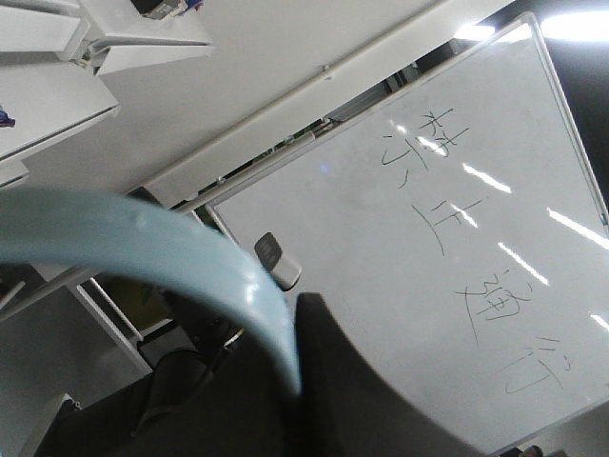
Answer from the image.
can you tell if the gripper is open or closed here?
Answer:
No, the gripper's jaws can't be made out clearly enough to tell.
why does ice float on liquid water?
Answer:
Ice is less dense than liquid water because water expands as it freezes.
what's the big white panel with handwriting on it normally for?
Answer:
It's for writing notes or drawings with markers that can be wiped off.
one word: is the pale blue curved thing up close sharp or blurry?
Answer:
Blurry
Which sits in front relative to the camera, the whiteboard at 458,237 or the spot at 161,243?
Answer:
The spot at 161,243.
